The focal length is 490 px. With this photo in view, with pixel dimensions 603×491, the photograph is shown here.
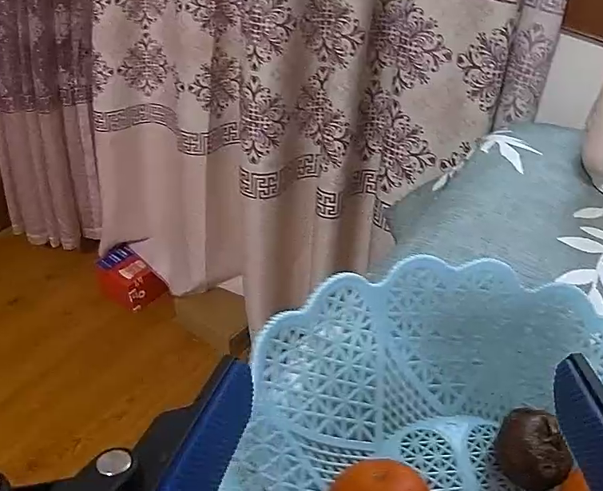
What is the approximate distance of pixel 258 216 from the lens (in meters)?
0.886

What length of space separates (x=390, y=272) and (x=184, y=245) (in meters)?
1.014

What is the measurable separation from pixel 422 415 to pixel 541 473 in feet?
0.211

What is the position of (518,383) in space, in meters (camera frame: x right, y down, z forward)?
(0.107, 0.071, 0.223)

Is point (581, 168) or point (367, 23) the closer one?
point (581, 168)

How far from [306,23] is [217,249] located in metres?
0.584

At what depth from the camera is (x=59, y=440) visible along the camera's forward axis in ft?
3.075

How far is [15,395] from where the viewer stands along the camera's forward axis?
1016 millimetres

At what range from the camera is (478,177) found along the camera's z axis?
0.399 meters

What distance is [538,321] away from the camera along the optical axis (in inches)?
8.83

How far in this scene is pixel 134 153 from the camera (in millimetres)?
1133

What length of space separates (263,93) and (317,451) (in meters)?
0.654

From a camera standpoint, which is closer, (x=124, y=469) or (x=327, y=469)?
(x=124, y=469)

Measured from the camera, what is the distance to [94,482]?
0.241 ft

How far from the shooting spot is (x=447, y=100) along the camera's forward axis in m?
0.638

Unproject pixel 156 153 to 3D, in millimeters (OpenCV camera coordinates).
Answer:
(-343, -209, 1097)

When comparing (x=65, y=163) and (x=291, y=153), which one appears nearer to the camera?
(x=291, y=153)

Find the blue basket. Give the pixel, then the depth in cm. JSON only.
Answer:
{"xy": [405, 336], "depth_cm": 22.6}
